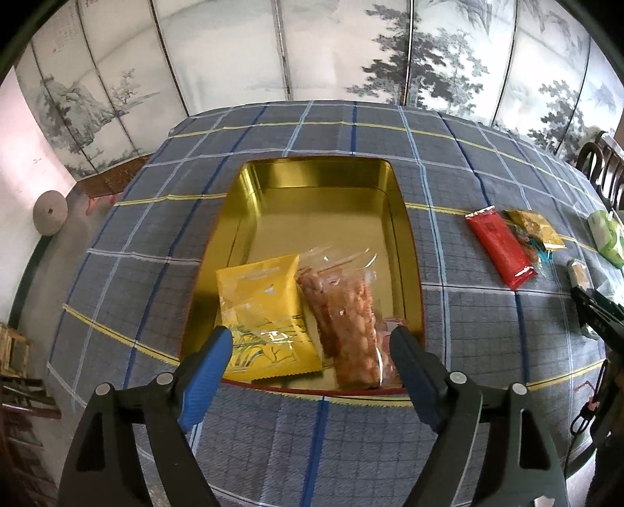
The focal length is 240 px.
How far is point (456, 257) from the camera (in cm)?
23.0
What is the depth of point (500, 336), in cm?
17.8
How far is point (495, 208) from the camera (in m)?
0.264
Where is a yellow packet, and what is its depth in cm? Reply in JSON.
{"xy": [258, 296], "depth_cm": 17.0}
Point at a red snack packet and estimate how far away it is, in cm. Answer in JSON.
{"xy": [501, 245], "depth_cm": 21.9}
